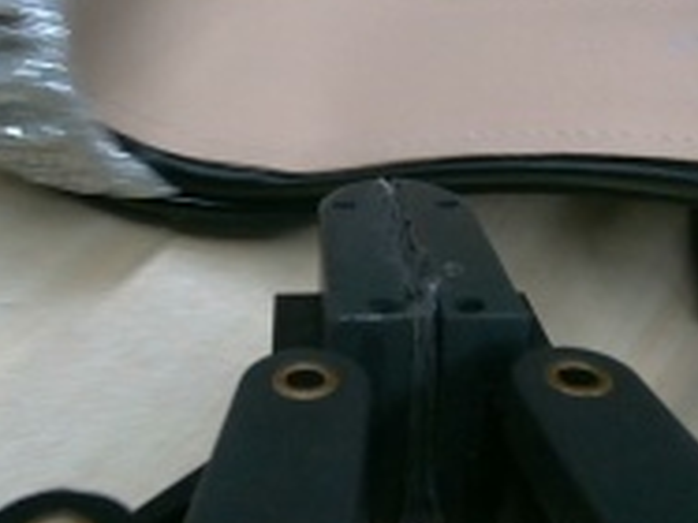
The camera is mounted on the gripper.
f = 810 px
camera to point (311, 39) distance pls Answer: Roughly 14.8 cm from the viewpoint.
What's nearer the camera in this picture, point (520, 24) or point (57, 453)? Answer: Point (57, 453) is closer to the camera.
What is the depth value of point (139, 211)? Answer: Maybe 13.7 cm.
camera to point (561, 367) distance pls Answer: It's roughly 7.3 cm from the lens.
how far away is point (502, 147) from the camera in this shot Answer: Estimated at 12.7 cm.
